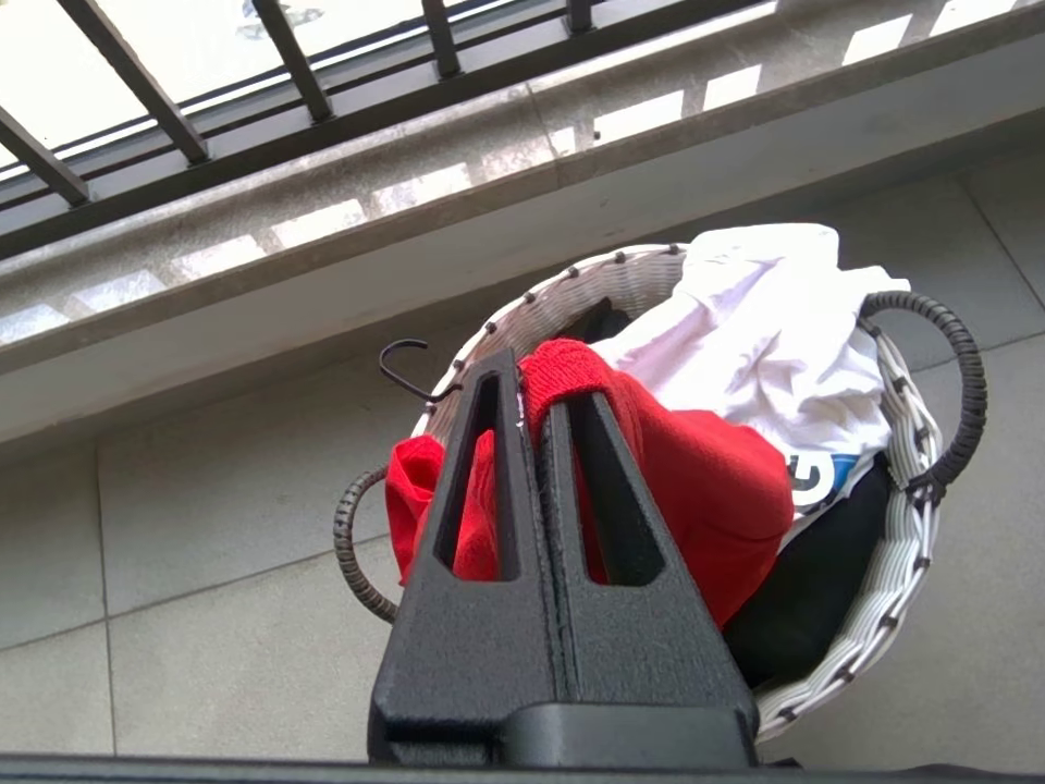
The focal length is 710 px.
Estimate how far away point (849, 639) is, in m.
0.453
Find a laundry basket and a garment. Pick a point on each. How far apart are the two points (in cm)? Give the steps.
Laundry basket: pixel (629, 276), depth ≈ 57.3 cm
Garment: pixel (750, 350), depth ≈ 49.6 cm
Offset in the image plane ≈ 9.3 cm
Depth offset = 57.3 - 49.6 = 7.7 cm
Total distance = sqrt(offset in the image plane^2 + depth offset^2) = sqrt(9.3^2 + 7.7^2) = 12.1 cm
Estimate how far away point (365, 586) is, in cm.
46.3
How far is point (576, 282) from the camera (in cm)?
56.6
